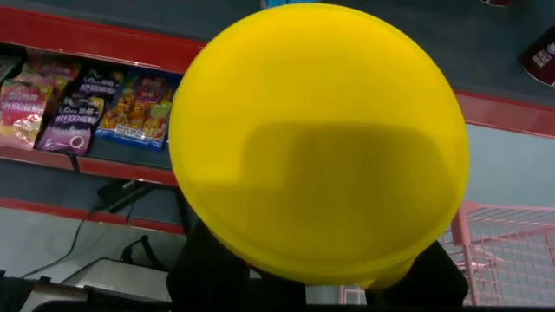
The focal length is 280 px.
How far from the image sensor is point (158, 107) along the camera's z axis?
0.729 meters

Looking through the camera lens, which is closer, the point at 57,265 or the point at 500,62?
the point at 500,62

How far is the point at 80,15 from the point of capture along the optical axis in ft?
1.051

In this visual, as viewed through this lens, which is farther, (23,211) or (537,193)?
(537,193)

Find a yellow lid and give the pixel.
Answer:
[318, 142]

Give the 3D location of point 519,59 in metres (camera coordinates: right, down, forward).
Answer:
(0.324, -0.134, 0.384)

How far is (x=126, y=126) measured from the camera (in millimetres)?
697

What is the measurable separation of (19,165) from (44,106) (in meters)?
0.532

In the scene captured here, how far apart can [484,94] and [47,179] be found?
4.246 ft

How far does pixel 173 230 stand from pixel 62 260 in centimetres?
40.5

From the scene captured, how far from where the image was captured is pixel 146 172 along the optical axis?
700 mm

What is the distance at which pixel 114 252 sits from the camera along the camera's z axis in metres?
1.045

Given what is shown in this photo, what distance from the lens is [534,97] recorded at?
1.154ft

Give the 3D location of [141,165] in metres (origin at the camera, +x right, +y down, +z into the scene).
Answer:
(-0.328, 0.016, 0.692)

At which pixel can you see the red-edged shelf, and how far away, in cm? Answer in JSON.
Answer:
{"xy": [103, 39], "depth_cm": 32.6}

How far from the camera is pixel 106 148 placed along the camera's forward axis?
69.8 cm

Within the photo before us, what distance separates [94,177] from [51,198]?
152 millimetres

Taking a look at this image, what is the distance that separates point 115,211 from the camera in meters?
1.017

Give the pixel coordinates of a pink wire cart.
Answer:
(512, 255)

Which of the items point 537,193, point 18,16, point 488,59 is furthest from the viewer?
point 537,193
